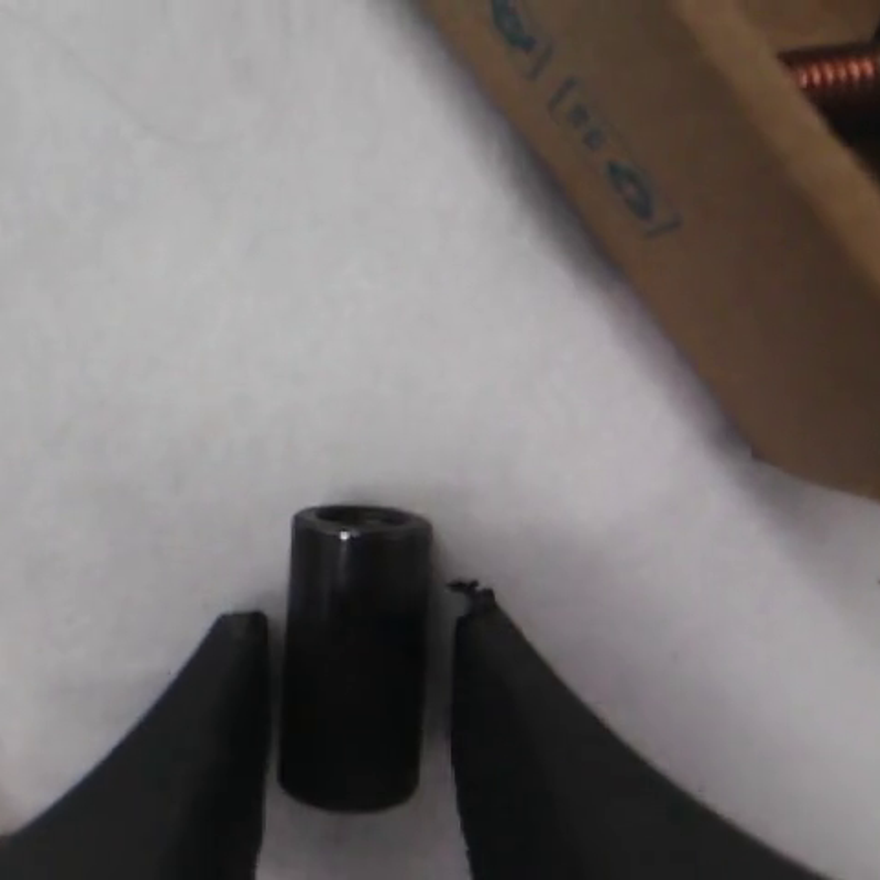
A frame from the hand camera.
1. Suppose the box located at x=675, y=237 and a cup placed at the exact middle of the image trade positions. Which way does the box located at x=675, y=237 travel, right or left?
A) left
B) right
A
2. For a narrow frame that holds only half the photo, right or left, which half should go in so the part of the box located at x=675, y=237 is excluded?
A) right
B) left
B
